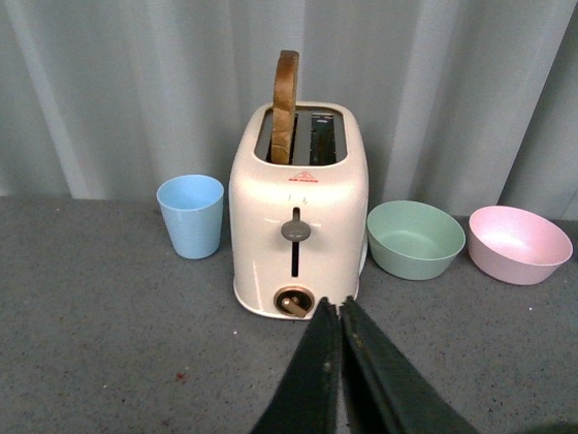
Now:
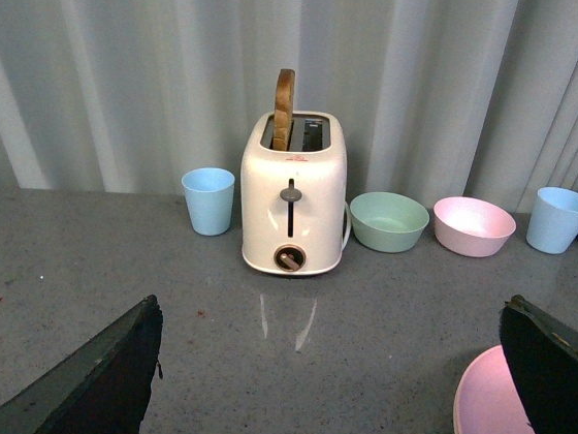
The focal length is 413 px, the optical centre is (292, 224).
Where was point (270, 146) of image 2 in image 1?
[268, 155]
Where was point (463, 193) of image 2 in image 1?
[500, 198]
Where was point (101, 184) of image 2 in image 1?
[66, 189]
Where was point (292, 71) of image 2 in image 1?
[295, 54]
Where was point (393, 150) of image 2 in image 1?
[417, 149]
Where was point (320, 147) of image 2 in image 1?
[332, 155]
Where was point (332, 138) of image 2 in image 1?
[348, 145]
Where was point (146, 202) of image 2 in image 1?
[119, 212]
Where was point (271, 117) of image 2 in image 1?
[269, 111]
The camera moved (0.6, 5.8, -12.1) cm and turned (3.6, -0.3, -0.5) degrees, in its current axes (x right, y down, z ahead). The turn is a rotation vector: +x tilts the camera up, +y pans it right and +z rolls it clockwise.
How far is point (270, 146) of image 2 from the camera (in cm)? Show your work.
Same point in image 1: (268, 155)
Lens distortion: small
Without the rotation = (268, 155) rotated by (-3.6, 0.3, 0.5) degrees = (271, 181)
Shift in y = 181 - 146 = 35 px
Pixels from centre = 181 - 224 = -43 px
Depth = (focal length × move down - pixels from centre × move ahead) / shift = (413 × 5.8 - (-43) × (-12.1)) / 35 = (2395.4 - 520.3) / 35 = 1875.1 / 35 = 53.6 cm
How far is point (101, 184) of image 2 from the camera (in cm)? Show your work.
Same point in image 1: (66, 189)
Lens distortion: small
Without the rotation = (66, 189) rotated by (-3.6, 0.3, 0.5) degrees = (70, 213)
Shift in x = 70 - 101 = -31 px
Pixels from centre = 70 - 292 = -222 px
Depth = (focal length × move right - pixels from centre × move ahead) / shift = (413 × 0.6 - (-222) × (-12.1)) / (-31) = (247.8 - 2686.2) / (-31) = -2438.4 / (-31) = 78.7 cm
